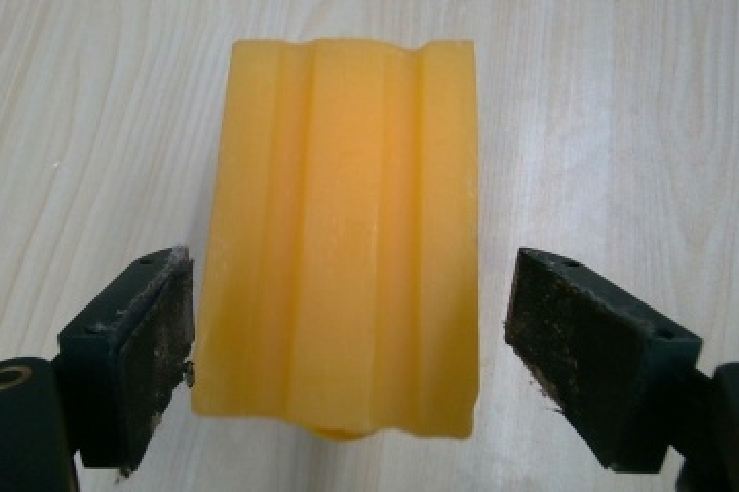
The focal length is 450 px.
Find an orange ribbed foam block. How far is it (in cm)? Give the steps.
Pixel: (337, 347)
Endpoints: (210, 237), (475, 237)
Size in pixels = 475 - 210 = 265 px
Real size: about 6.9 cm
Depth = focal length * real size / size in pixels = 450 * 6.9 / 265 = 11.7 cm
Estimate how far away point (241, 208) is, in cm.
12.0
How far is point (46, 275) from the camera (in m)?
0.212
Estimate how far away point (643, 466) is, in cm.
6.9
